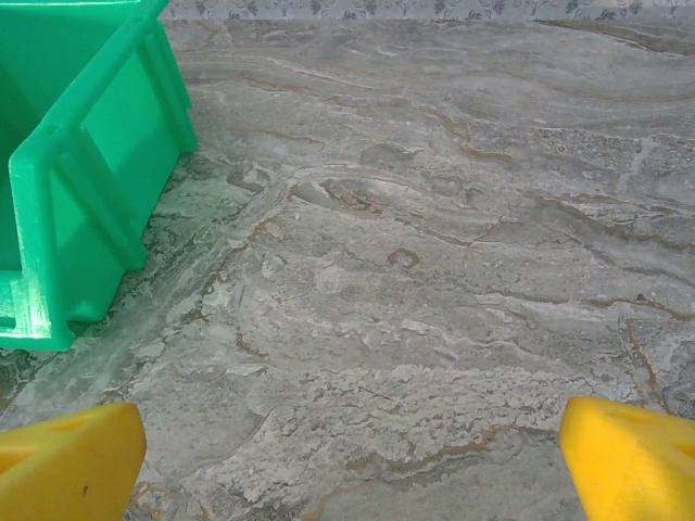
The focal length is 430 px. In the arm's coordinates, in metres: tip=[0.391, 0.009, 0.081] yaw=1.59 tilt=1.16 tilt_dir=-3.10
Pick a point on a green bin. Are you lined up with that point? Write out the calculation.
Green bin: pixel (92, 187)
Spot straight below the gripper: (363, 490)
Error right in the picture ~ -0.098 m
Error up in the picture ~ 0.093 m
Picture right, in the arm's axes = (cos(yaw), sin(yaw)) = (cos(1.59), sin(1.59)) = (-0.019, 1.000)
Picture up, in the arm's axes = (-sin(yaw), cos(yaw)) = (-1.000, -0.019)
Move = error right * picture right + error up * picture up = -0.098 * (-0.019, 1.000) + 0.093 * (-1.000, -0.019) = (-0.091, -0.100) m
Goal = tip + move = (0.391, 0.009) + (-0.091, -0.100) = (0.300, -0.091) m
Distance to move = sqrt((-0.091)**2 + (-0.100)**2) = 0.135 m
Lined up (within 0.02 m)? 0.135 >= 0.02, so no
